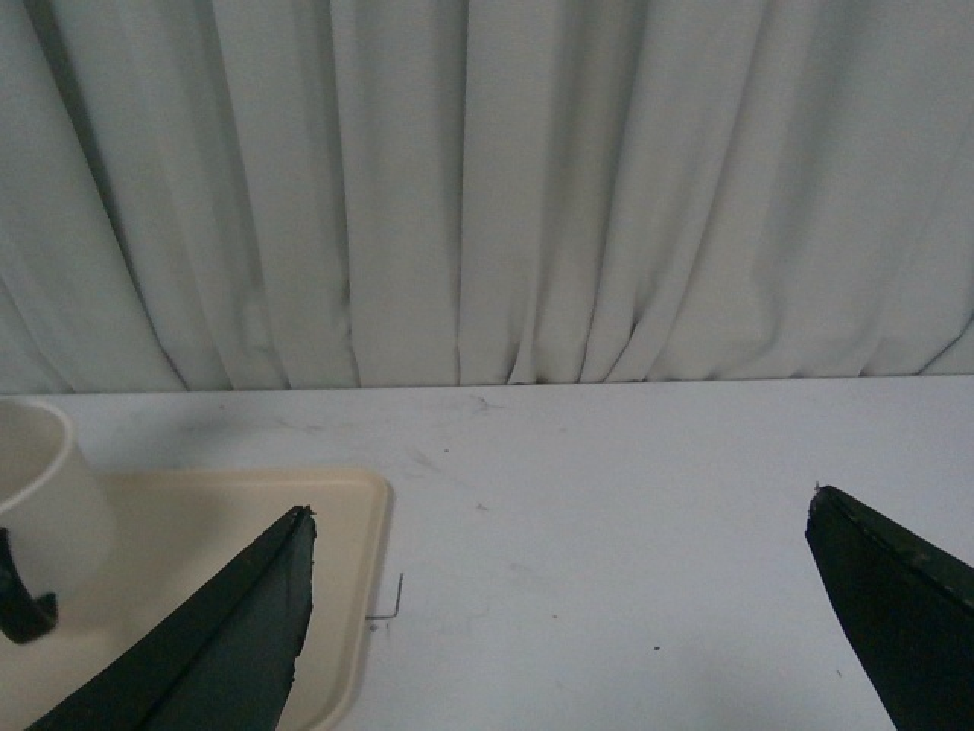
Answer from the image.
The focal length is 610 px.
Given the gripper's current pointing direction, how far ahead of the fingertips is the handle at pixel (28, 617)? approx. 109 mm
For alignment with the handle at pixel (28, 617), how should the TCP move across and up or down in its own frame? left: 223 mm and down: 170 mm
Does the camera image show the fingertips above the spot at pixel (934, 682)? yes
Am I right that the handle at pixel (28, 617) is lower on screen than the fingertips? yes
